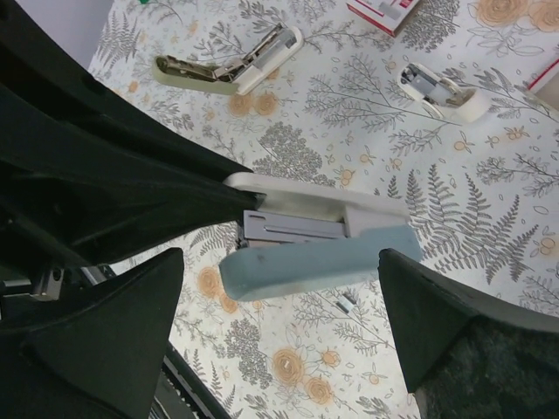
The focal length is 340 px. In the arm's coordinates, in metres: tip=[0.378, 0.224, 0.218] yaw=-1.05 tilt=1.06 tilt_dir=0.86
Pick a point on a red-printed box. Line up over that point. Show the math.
Red-printed box: at (390, 15)
Where the gripper would land: (281, 256)
Error right in the picture ≈ 0.008 m
Error up in the picture ≈ 0.231 m
Picture right, in the arm's axes = (cos(yaw), sin(yaw)) = (cos(-1.05), sin(-1.05)) = (0.498, -0.867)
Picture up, in the arm's axes = (-sin(yaw), cos(yaw)) = (0.867, 0.498)
Move = error right * picture right + error up * picture up = 0.008 * (0.498, -0.867) + 0.231 * (0.867, 0.498) = (0.204, 0.108) m
Goal = tip + move = (0.378, 0.224) + (0.204, 0.108) = (0.582, 0.332) m
Distance to move = sqrt(0.204^2 + 0.108^2) = 0.231 m
Lined up to begin with (within 0.02 m)? 0.231 >= 0.02, so no
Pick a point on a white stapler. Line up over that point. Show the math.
White stapler: at (431, 86)
Where the gripper would land: (281, 256)
Error right in the picture ≈ 0.040 m
Error up in the picture ≈ 0.152 m
Picture right, in the arm's axes = (cos(yaw), sin(yaw)) = (cos(-1.05), sin(-1.05)) = (0.498, -0.867)
Picture up, in the arm's axes = (-sin(yaw), cos(yaw)) = (0.867, 0.498)
Move = error right * picture right + error up * picture up = 0.040 * (0.498, -0.867) + 0.152 * (0.867, 0.498) = (0.152, 0.041) m
Goal = tip + move = (0.378, 0.224) + (0.152, 0.041) = (0.530, 0.265) m
Distance to move = sqrt(0.152^2 + 0.041^2) = 0.157 m
Lined up to begin with (within 0.02 m)? 0.157 >= 0.02, so no
